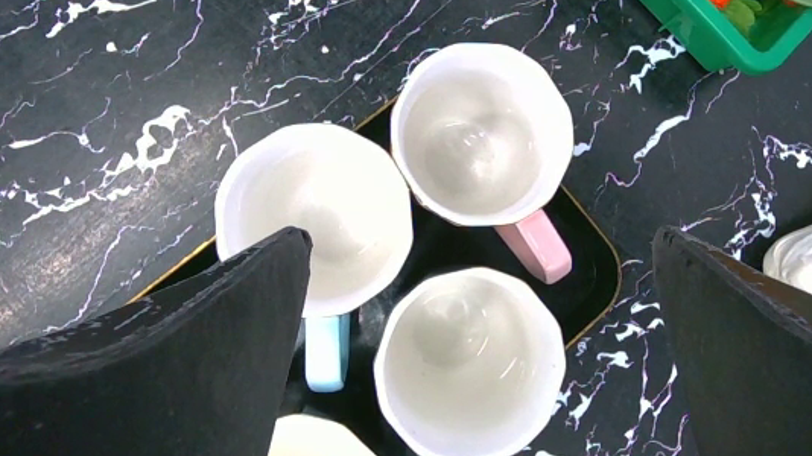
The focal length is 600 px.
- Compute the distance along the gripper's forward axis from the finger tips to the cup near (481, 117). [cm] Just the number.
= 13.6
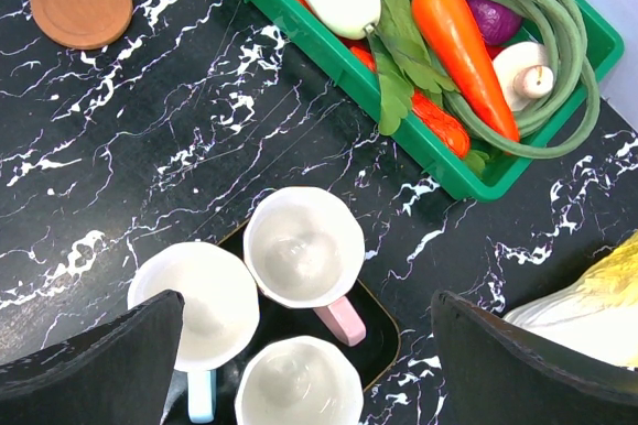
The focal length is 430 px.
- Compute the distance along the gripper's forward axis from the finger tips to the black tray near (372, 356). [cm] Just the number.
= 9.9
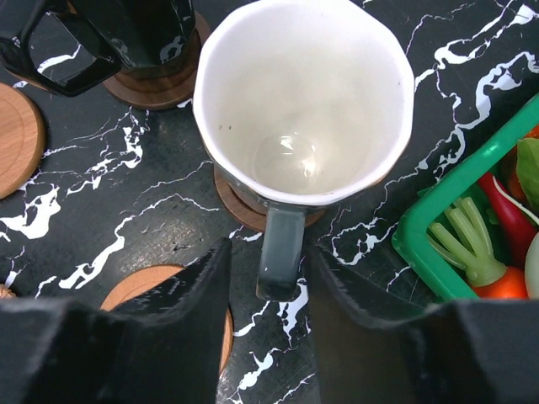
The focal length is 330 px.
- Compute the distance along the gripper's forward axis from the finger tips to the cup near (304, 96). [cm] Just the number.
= 5.5
